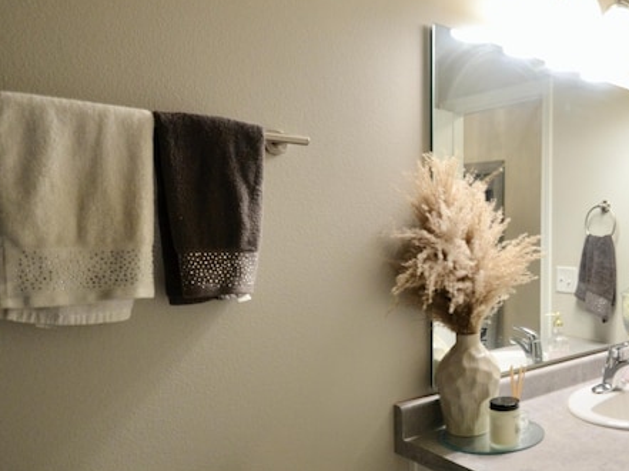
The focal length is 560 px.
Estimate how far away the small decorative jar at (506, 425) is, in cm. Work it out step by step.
Endpoints: (505, 395), (504, 448)
Actual size: about 12.1 cm
Size in pixels = sqrt((505 - 504)^2 + (448 - 395)^2) = 53 px
Depth = focal length * actual size / size in pixels = 560 * 12.1 / 53 = 127.8 cm
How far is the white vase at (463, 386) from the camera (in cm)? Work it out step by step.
Endpoints: (467, 334), (467, 437)
Actual size: about 24.5 cm
Size in pixels = 437 - 334 = 103 px
Depth = focal length * actual size / size in pixels = 560 * 24.5 / 103 = 133.2 cm
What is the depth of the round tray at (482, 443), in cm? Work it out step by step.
Endpoints: (439, 442), (544, 432)
Actual size: about 25.0 cm
Size in pixels = sqrt((544 - 439)^2 + (442 - 432)^2) = 105 px
Depth = focal length * actual size / size in pixels = 560 * 25.0 / 105 = 133.3 cm
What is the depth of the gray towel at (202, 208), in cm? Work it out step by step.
Endpoints: (209, 116), (209, 301)
Actual size: about 33.0 cm
Size in pixels = 301 - 116 = 185 px
Depth = focal length * actual size / size in pixels = 560 * 33.0 / 185 = 99.9 cm
